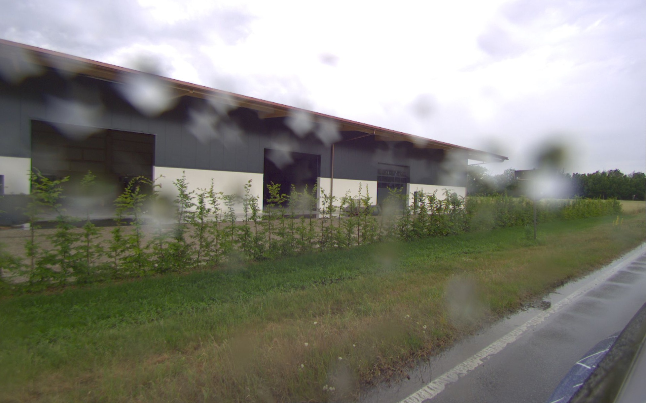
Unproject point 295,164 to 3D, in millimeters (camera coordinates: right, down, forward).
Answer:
(-3794, -5402, 55584)

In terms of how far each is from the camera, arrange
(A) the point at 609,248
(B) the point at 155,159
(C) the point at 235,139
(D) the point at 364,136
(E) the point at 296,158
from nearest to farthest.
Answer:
(A) the point at 609,248 < (B) the point at 155,159 < (C) the point at 235,139 < (D) the point at 364,136 < (E) the point at 296,158

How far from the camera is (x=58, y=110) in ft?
59.4

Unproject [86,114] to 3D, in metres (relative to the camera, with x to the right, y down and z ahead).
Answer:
(-13.15, -4.56, 18.95)

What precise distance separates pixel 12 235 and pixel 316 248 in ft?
38.8

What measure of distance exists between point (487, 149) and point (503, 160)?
5.66m

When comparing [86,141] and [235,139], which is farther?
[86,141]

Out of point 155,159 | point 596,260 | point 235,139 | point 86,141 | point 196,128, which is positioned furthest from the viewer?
point 86,141

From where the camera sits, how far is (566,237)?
45.1 feet

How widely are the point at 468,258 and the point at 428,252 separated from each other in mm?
1446

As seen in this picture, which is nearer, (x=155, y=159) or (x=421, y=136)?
(x=155, y=159)

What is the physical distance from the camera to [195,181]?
908 inches

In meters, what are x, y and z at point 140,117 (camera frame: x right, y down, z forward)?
(-11.06, -4.80, 20.73)

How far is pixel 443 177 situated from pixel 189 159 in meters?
33.3

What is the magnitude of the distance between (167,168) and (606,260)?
21997mm

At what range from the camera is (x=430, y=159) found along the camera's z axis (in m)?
42.1

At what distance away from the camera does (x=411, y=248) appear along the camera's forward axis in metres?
10.6

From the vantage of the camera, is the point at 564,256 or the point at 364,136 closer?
the point at 564,256

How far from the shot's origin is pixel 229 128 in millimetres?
24518

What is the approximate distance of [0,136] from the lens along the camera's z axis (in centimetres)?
1668

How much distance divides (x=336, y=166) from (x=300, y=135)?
4.84 m

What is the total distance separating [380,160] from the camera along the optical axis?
3565 centimetres

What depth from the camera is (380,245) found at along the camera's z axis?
10.1m
